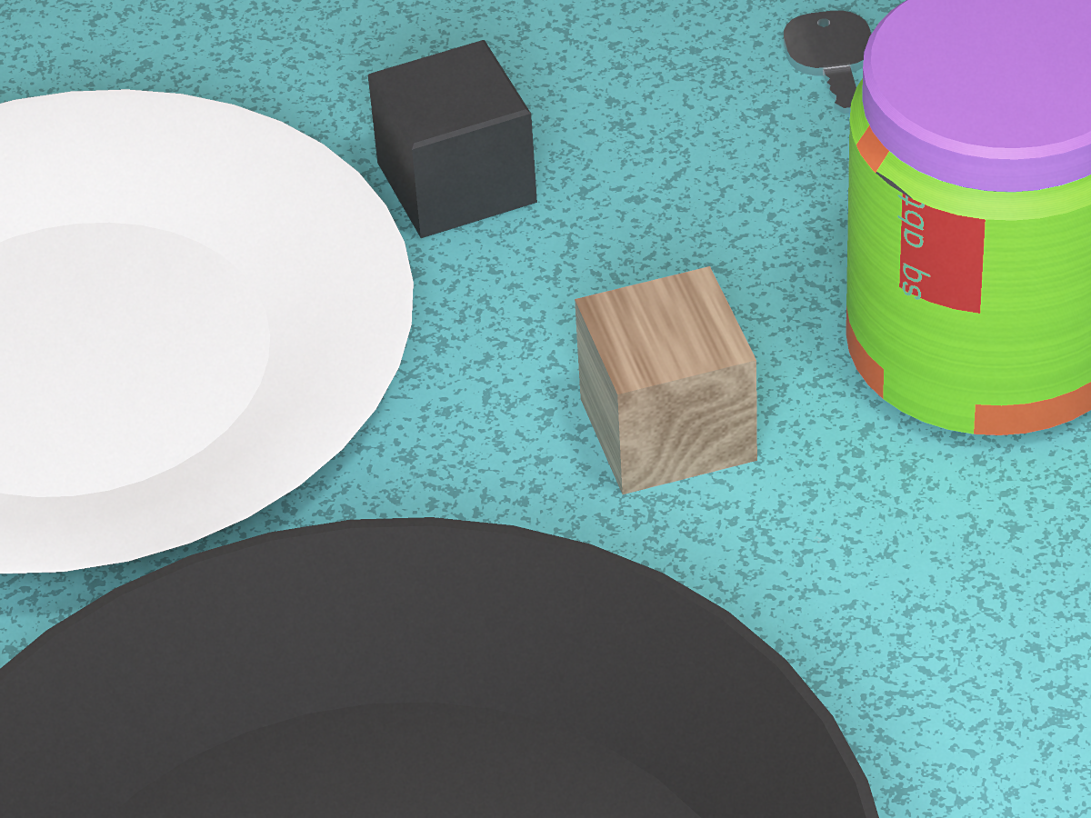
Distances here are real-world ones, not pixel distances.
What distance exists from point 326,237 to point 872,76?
0.604ft

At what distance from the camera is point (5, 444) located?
0.98 m

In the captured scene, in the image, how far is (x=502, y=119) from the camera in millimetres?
1014

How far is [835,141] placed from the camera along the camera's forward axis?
1.05 meters

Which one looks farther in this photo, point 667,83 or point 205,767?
point 667,83

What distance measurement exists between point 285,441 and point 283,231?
0.09 meters

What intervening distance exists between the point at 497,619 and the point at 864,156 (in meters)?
0.16

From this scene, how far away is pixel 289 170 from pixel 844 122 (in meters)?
0.17

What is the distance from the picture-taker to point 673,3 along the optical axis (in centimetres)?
110.5

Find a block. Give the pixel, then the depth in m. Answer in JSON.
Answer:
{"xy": [453, 138], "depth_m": 1.011}

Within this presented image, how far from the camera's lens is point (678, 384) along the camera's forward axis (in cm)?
93.4

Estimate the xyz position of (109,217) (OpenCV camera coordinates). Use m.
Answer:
(-0.129, -0.057, 1.040)

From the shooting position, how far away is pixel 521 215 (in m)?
1.04

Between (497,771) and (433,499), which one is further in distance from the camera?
(433,499)

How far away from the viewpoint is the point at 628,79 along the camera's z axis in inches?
42.52

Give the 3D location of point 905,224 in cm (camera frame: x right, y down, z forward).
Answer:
(9.4, -4.8, 91.7)

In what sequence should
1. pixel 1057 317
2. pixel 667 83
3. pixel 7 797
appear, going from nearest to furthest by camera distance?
pixel 7 797
pixel 1057 317
pixel 667 83

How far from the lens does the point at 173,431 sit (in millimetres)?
977
